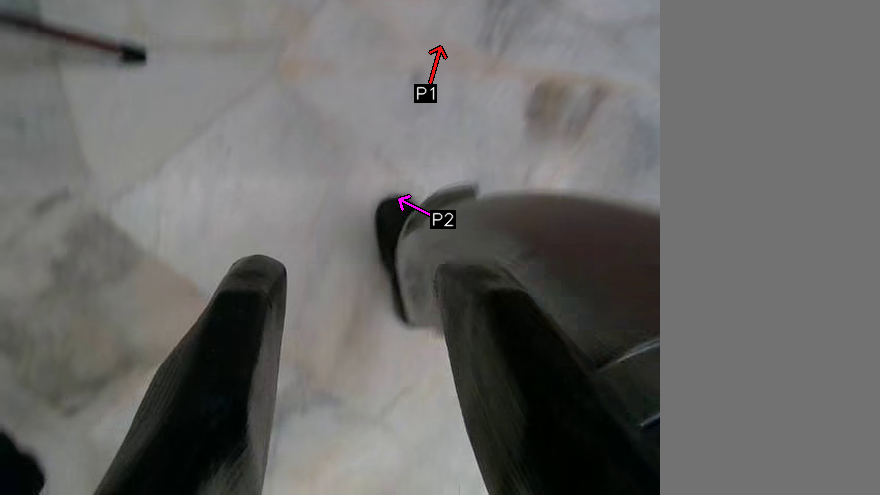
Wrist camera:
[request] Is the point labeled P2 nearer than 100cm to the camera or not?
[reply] yes
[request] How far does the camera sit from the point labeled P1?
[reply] Estimated at 60.3cm.
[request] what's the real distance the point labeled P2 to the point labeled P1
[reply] They're about 22.8cm apart.
